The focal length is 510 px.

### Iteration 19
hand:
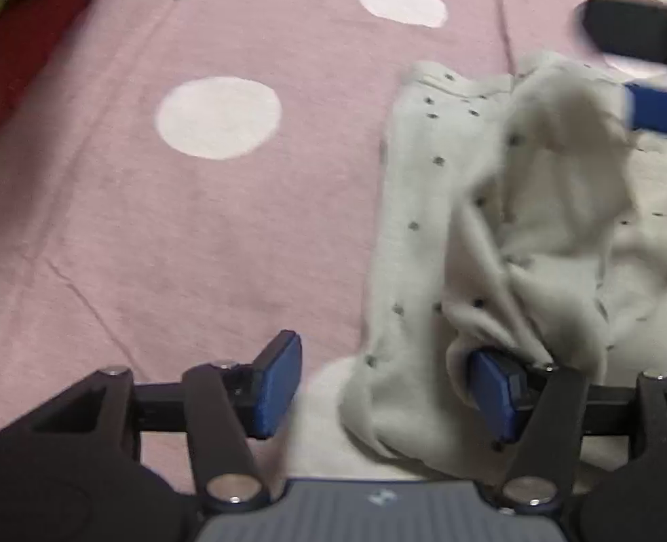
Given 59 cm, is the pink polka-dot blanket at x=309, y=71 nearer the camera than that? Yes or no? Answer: yes

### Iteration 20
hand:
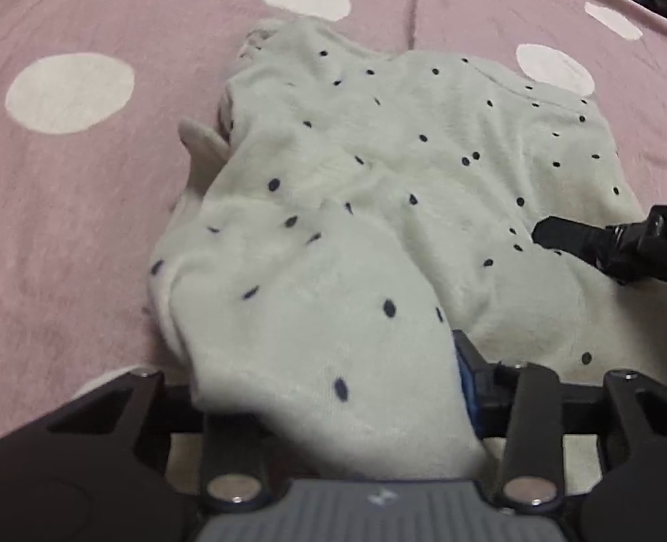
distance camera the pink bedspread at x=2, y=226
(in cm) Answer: Approximately 16.9 cm.
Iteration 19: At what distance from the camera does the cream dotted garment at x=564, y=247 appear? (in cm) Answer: It's about 13.9 cm away.
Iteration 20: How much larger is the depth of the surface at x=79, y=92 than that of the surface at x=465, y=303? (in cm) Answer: 6.9 cm behind.
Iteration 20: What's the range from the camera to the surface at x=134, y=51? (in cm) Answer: That's 24.5 cm.
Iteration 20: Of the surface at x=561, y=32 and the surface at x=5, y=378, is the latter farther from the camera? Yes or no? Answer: no
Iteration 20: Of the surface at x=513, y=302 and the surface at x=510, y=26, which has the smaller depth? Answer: The surface at x=513, y=302 is nearer.
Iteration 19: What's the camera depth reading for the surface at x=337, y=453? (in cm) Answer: 17.9 cm from the camera.
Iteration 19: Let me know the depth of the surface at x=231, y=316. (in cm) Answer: Roughly 20.5 cm from the viewpoint.
